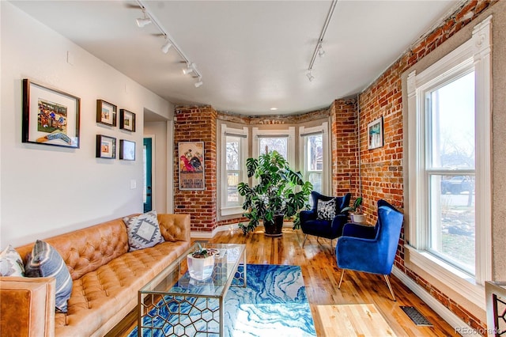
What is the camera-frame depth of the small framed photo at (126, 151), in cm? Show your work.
Edges: (127, 140), (127, 160)
Real size across the line of sight ≈ 27.3 cm
Apparent size = 160 - 140 = 20 px
Focal length ≈ 240 px
Depth = focal length * real size / apparent size = 240 * 27.3 / 20 = 327.6 cm
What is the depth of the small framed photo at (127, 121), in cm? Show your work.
Edges: (127, 110), (127, 131)
Real size across the line of sight ≈ 27.7 cm
Apparent size = 131 - 110 = 21 px
Depth = focal length * real size / apparent size = 240 * 27.7 / 21 = 316.6 cm
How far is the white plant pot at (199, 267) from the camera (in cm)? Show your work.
Edges: (187, 264), (214, 264)
Real size across the line of sight ≈ 22.3 cm
Apparent size = 214 - 187 = 27 px
Depth = focal length * real size / apparent size = 240 * 22.3 / 27 = 198.2 cm
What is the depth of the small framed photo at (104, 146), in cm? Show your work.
Edges: (106, 135), (106, 158)
Real size across the line of sight ≈ 26.6 cm
Apparent size = 158 - 135 = 23 px
Depth = focal length * real size / apparent size = 240 * 26.6 / 23 = 277.6 cm
